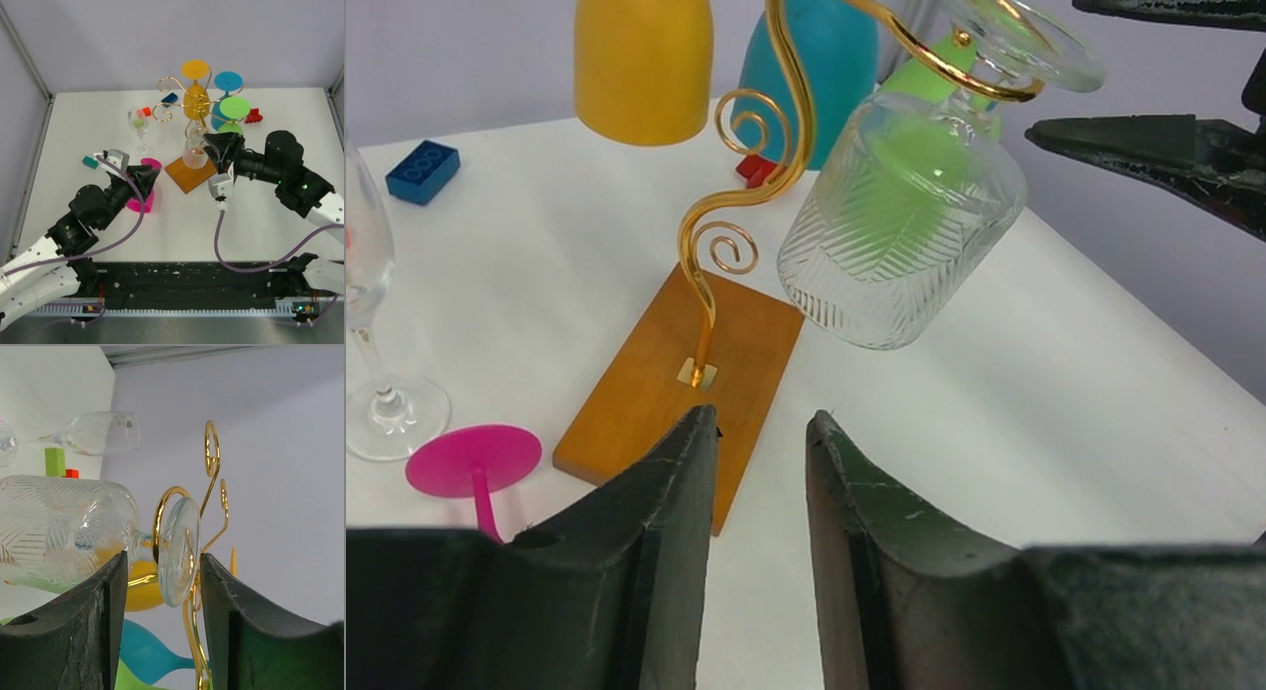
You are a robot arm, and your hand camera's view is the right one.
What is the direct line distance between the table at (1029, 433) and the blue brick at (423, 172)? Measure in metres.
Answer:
0.572
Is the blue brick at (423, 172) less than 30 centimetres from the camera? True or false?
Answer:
false
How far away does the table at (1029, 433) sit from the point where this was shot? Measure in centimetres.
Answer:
54.6
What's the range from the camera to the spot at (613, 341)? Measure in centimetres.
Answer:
48.1
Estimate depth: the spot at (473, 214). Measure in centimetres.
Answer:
52.4
